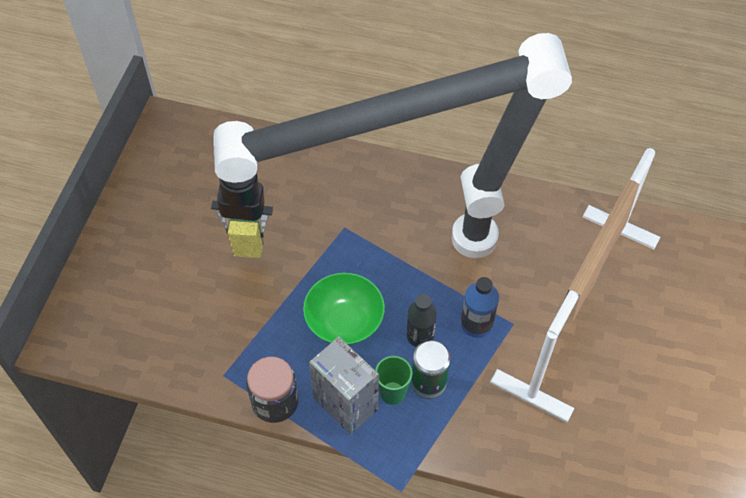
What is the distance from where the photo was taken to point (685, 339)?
1.95 metres

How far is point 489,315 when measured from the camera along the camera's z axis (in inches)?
73.78

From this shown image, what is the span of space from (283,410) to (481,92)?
2.195ft

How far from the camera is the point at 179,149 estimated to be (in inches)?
86.15

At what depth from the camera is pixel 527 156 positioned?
10.165ft

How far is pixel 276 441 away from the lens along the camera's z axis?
2.60 meters

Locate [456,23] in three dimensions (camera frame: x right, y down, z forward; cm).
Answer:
(28.4, -76.6, 339.4)

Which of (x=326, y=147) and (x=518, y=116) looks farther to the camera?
(x=326, y=147)

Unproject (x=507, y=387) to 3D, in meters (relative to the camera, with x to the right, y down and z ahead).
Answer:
(0.253, 0.261, 1.878)

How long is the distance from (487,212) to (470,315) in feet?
0.66

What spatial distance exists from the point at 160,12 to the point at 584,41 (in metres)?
1.45

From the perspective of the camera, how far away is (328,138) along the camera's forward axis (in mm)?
1680

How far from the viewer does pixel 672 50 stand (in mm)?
3333

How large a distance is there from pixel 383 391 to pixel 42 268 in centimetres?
70.8

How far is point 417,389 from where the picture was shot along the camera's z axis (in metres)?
1.86

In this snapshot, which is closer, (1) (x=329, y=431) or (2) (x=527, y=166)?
(1) (x=329, y=431)

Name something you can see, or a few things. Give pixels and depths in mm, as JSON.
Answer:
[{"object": "cup", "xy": [393, 377], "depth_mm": 1878}, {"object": "bottle", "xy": [421, 320], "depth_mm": 1848}]

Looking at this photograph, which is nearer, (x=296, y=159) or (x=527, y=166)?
(x=296, y=159)
